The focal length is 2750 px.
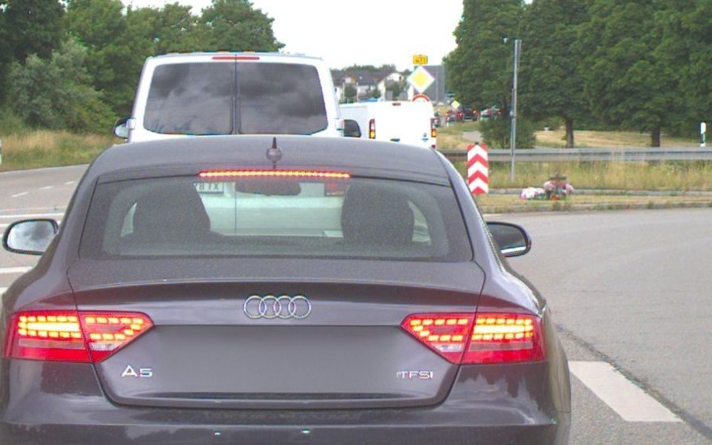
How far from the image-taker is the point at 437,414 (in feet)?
25.2

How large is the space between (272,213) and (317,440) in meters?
0.73

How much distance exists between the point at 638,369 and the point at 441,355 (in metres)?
8.38

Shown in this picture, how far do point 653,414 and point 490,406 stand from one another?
20.0 ft

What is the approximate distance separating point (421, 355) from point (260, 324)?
461 millimetres

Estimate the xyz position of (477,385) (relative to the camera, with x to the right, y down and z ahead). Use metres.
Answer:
(0.34, 0.45, 7.66)

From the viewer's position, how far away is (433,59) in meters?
76.3

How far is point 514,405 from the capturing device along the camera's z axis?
771 cm

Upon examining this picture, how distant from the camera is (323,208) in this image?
7.82 metres

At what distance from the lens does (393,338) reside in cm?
764

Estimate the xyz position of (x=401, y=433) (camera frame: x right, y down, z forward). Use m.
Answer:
(0.13, 0.58, 7.71)

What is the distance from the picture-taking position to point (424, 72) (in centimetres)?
7648

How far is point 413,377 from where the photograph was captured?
302 inches

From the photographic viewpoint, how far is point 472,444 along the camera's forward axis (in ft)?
25.0

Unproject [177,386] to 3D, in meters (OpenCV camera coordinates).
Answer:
(-0.50, 0.45, 7.65)

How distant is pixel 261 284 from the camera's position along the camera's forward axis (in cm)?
770

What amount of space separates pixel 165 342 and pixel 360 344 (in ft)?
1.78
